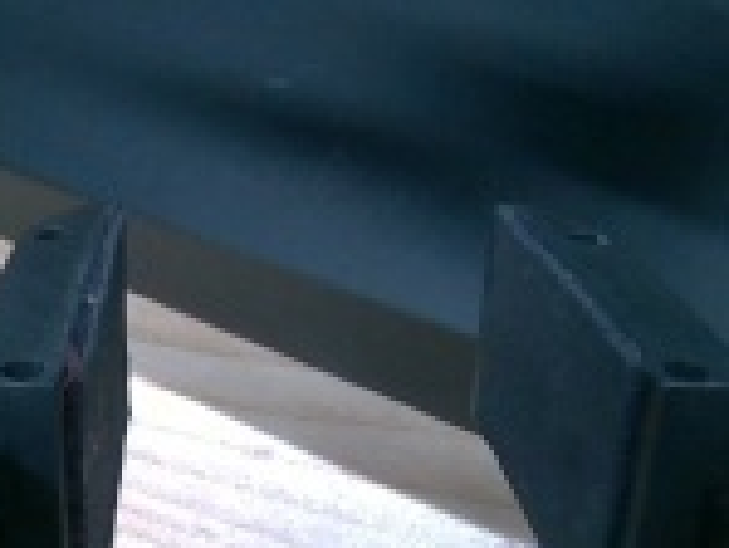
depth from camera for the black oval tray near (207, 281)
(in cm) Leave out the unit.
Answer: 17.8
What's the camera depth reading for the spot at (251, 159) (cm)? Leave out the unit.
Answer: 21.3
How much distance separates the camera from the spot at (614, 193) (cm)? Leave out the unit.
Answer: 20.0
